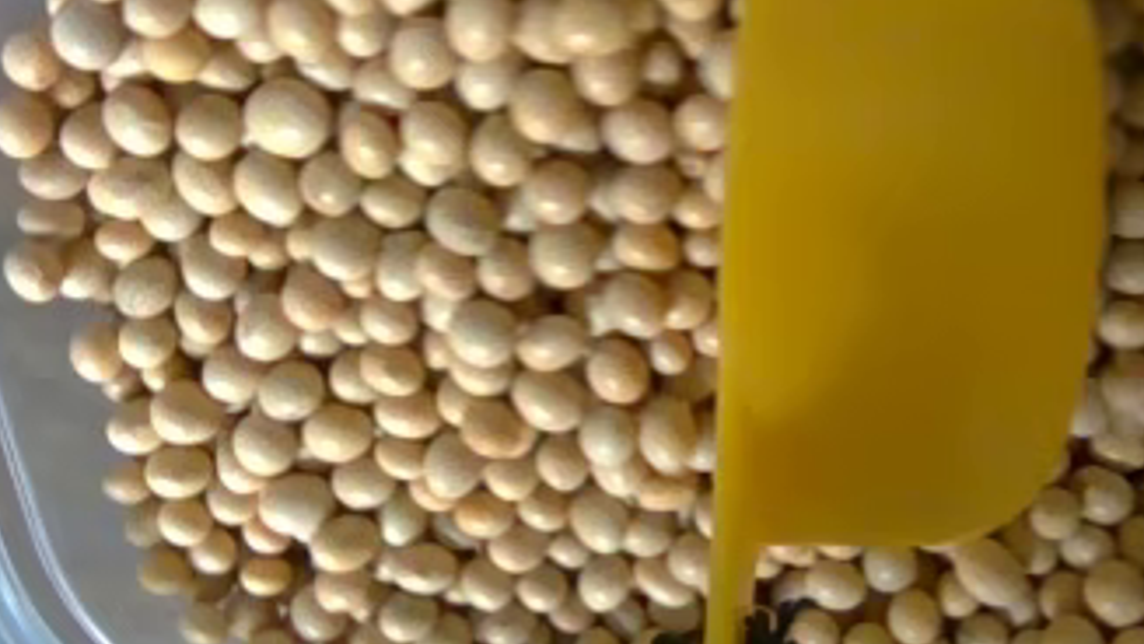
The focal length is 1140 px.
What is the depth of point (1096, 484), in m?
0.118
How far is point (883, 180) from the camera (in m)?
0.096
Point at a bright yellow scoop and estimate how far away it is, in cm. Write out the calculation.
Location: (918, 166)
Endpoints: (722, 385), (1071, 406)
Size in the image = √((1071 - 722)² + (406 - 385)²) = 350 px
Actual size ≈ 3.2 cm
Distance from the camera = focal length · actual size / size in the image = 1140 · 3.2 / 350 = 10.4 cm
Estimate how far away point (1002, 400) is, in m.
0.101
